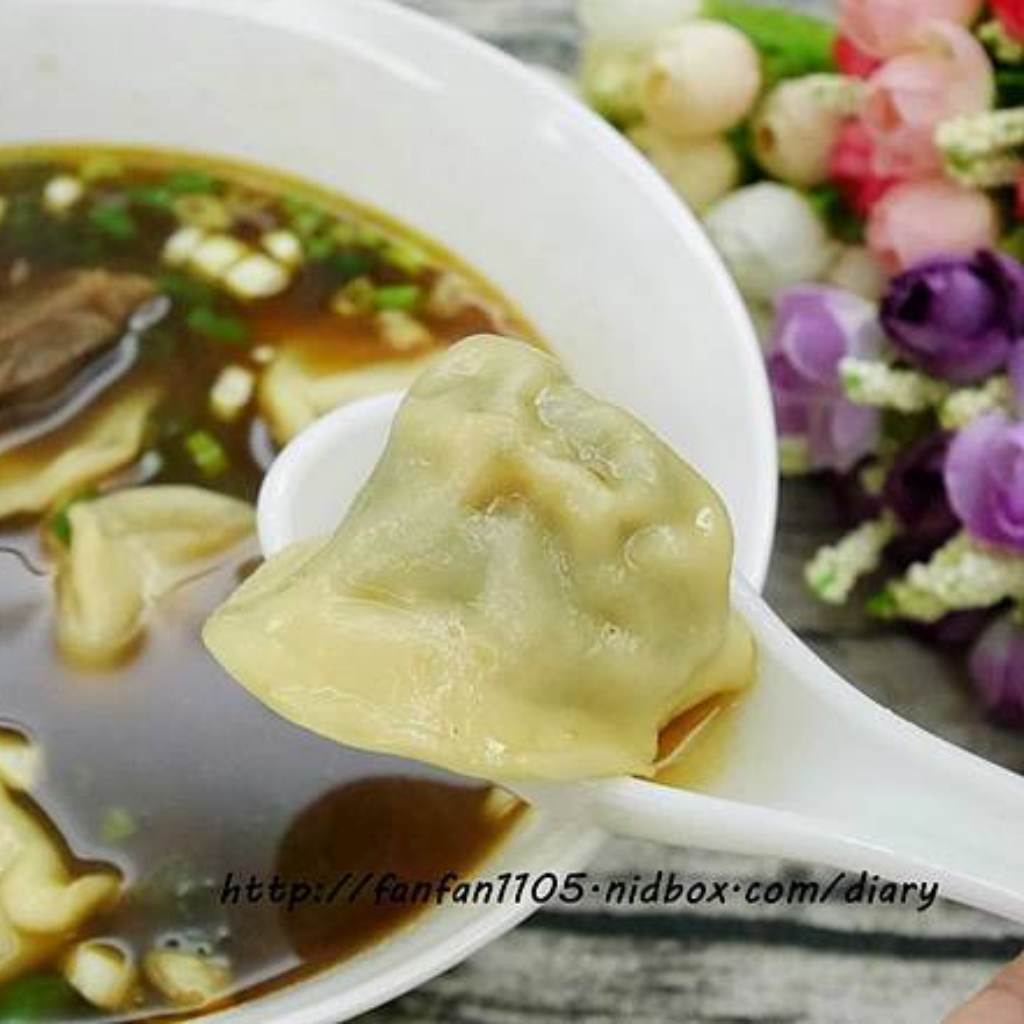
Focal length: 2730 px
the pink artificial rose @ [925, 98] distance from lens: 37.7 centimeters
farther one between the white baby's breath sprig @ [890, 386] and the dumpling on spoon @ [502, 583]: The white baby's breath sprig
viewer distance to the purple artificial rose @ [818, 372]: 38.4 centimeters
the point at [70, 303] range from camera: 38.1 centimeters
